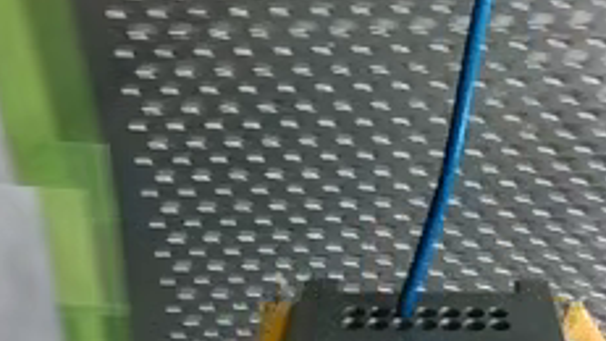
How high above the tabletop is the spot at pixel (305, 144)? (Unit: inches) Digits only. 0.0
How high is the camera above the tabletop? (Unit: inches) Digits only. 15.3
